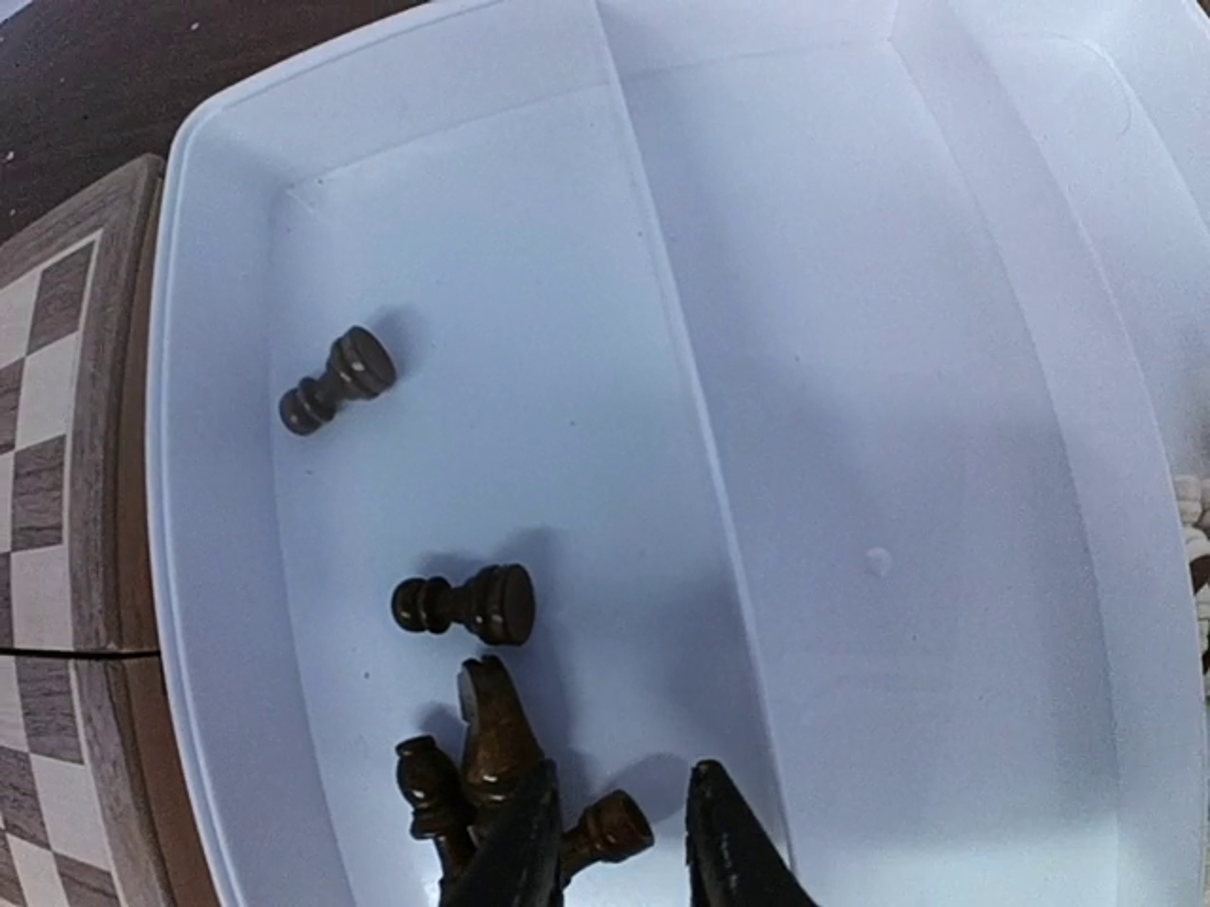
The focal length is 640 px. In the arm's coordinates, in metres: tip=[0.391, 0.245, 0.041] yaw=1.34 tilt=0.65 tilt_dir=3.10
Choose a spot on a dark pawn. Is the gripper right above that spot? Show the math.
Dark pawn: at (360, 373)
Where the gripper would land: (642, 752)
Offset right in the image ≈ -0.056 m
Offset up in the image ≈ 0.077 m
Image right, in the arm's axes = (cos(yaw), sin(yaw)) = (cos(1.34), sin(1.34)) = (0.229, 0.973)
Image up, in the arm's axes = (-sin(yaw), cos(yaw)) = (-0.973, 0.229)
Move = offset right × image right + offset up × image up = -0.056 × (0.229, 0.973) + 0.077 × (-0.973, 0.229) = (-0.088, -0.037) m
New position = tip + move = (0.391, 0.245) + (-0.088, -0.037) = (0.303, 0.208) m
Length of the move = √((-0.088)² + (-0.037)²) = 0.095 m
Lined up (within 0.02 m)? 0.095 ≥ 0.02, so no
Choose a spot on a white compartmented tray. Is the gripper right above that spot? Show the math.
White compartmented tray: at (762, 301)
Where the gripper would land: (642, 752)
Offset right in the image ≈ 0.028 m
Offset up in the image ≈ 0.092 m
Image right, in the arm's axes = (cos(yaw), sin(yaw)) = (cos(1.34), sin(1.34)) = (0.229, 0.973)
Image up, in the arm's axes = (-sin(yaw), cos(yaw)) = (-0.973, 0.229)
Move = offset right × image right + offset up × image up = 0.028 × (0.229, 0.973) + 0.092 × (-0.973, 0.229) = (-0.083, 0.048) m
New position = tip + move = (0.391, 0.245) + (-0.083, 0.048) = (0.308, 0.293) m
Length of the move = √((-0.083)² + 0.048²) = 0.096 m
Lined up (within 0.02 m)? 0.096 ≥ 0.02, so no
